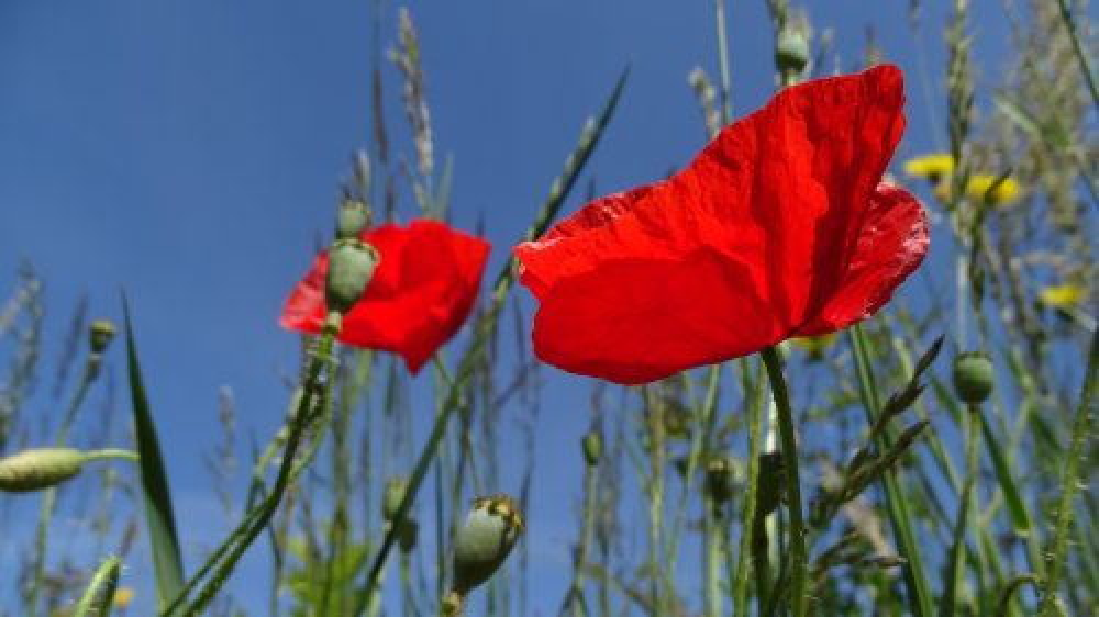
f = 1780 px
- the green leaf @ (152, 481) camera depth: 0.362 metres
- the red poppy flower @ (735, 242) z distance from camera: 0.290 metres
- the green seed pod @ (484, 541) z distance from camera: 0.316 metres
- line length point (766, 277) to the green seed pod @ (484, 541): 0.070 metres
